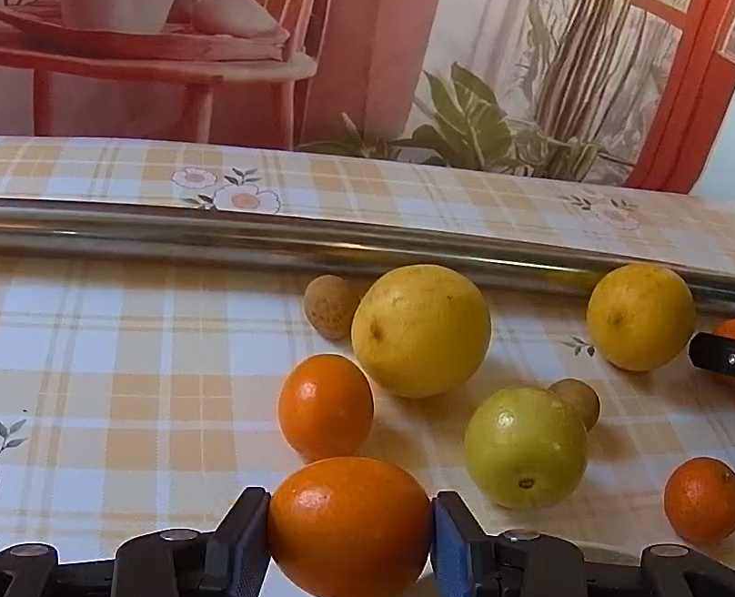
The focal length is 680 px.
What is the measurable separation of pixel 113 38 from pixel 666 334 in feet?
1.99

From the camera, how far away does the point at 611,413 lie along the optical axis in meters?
0.31

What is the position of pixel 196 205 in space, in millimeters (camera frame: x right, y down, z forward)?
(-97, -54, 378)

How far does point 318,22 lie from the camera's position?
2.204 ft

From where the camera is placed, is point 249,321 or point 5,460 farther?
point 249,321

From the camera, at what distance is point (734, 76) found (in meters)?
0.72

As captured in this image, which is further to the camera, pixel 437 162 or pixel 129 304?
pixel 437 162

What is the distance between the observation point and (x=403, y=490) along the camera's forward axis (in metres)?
0.14

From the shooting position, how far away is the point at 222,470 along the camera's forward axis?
0.24 meters

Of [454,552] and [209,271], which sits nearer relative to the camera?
[454,552]

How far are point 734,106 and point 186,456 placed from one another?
30.89 inches

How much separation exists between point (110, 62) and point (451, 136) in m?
0.39

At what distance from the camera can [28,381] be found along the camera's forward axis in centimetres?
25.3

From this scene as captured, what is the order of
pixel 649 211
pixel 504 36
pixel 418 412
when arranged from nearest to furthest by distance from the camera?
pixel 418 412 → pixel 649 211 → pixel 504 36

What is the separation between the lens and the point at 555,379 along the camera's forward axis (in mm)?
323

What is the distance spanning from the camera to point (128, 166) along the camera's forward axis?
1.305 ft

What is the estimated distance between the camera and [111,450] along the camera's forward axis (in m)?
0.24

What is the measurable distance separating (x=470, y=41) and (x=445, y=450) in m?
0.55

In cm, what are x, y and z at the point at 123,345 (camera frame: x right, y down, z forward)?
(-10.5, 1.9, 28.1)

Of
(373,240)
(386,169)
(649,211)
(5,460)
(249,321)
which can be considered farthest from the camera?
(649,211)

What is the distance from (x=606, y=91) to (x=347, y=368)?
613 mm

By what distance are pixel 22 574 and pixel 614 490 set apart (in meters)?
0.25

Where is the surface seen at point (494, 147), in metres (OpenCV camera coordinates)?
(0.148, -0.176, 0.775)
